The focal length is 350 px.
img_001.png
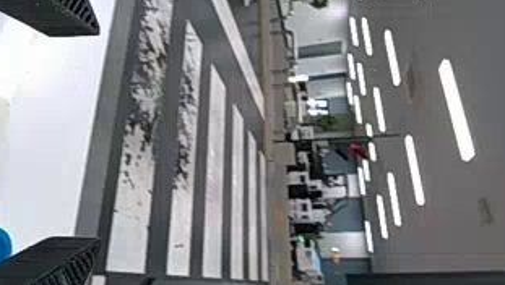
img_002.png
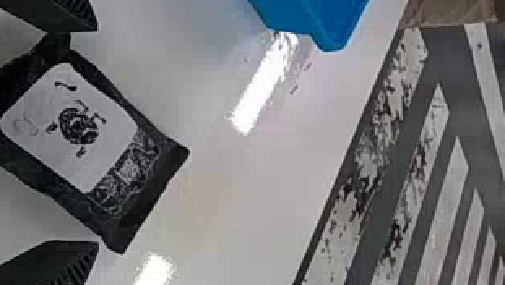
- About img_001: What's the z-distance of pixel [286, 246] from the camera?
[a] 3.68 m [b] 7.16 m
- b
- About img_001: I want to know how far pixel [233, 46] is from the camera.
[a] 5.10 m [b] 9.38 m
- a
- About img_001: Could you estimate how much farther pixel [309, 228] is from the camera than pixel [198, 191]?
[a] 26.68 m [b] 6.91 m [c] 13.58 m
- b
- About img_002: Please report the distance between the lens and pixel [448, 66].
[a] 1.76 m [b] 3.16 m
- b
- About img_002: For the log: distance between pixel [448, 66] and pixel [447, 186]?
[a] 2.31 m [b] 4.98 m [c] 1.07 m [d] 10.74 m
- c
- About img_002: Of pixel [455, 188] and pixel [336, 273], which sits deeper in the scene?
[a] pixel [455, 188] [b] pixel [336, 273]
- a
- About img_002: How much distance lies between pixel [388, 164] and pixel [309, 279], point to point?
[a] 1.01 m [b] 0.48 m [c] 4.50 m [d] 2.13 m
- a
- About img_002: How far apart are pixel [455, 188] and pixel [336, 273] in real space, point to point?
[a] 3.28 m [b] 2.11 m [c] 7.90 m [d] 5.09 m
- b
